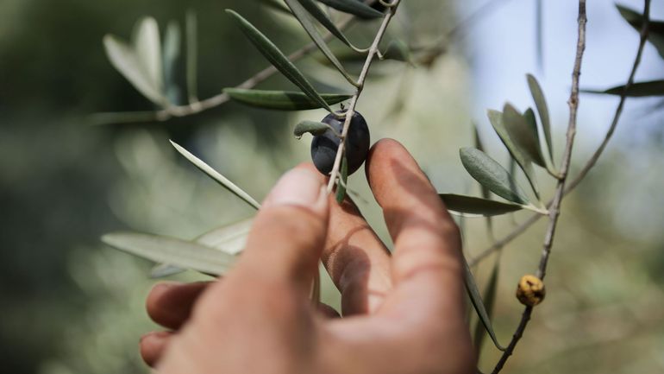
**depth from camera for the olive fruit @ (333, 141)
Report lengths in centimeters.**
The depth is 28.3 centimeters.

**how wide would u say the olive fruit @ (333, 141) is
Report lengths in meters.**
0.019 meters, roughly.

